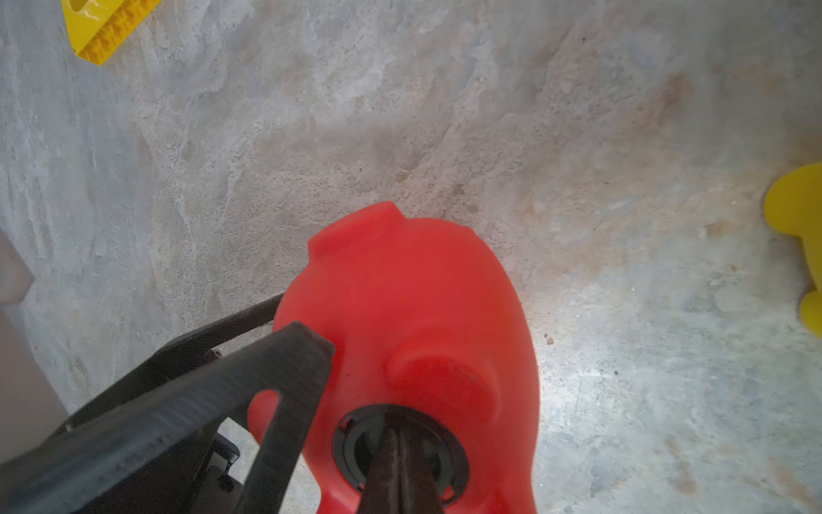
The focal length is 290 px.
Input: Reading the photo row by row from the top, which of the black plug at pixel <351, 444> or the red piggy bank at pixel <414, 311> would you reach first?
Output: The red piggy bank
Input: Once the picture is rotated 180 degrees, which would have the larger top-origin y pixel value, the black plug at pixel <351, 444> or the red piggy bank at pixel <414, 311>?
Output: The red piggy bank
